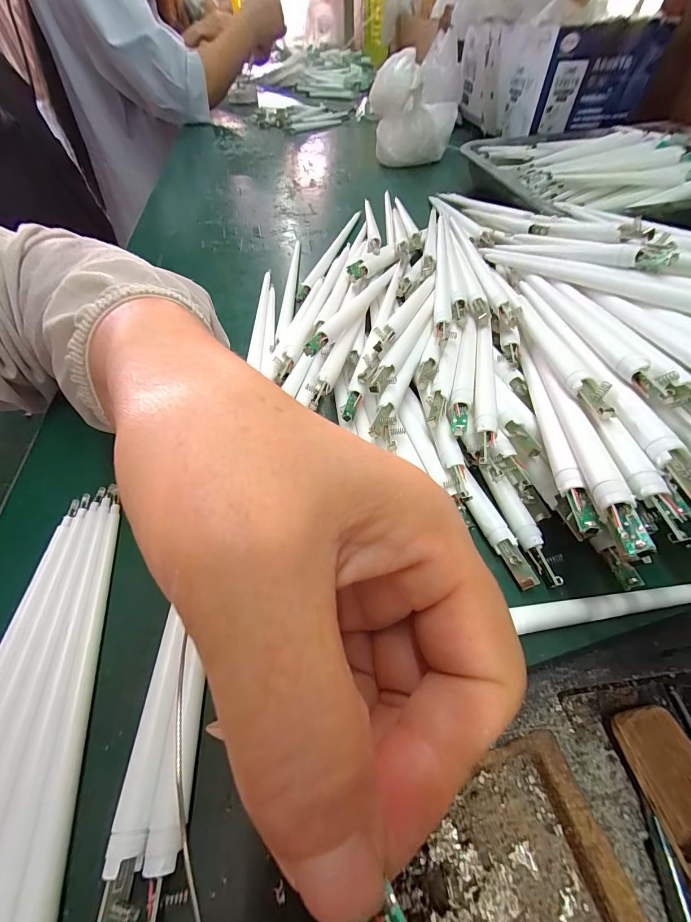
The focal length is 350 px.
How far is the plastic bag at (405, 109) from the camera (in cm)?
51.0
